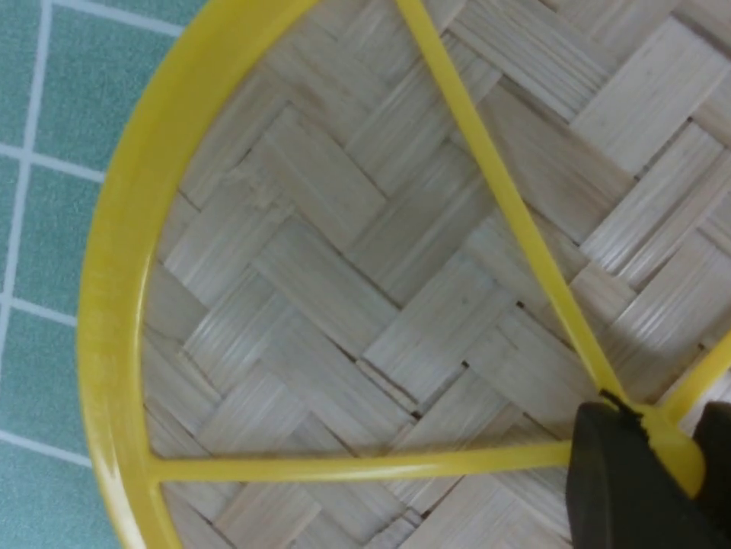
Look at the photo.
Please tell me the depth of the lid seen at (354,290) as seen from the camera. About 13.1 centimeters.
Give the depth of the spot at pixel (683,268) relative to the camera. About 12.3 centimeters.
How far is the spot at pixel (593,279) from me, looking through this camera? About 12.4 centimeters.
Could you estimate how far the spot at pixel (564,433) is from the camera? About 12.8 centimeters.
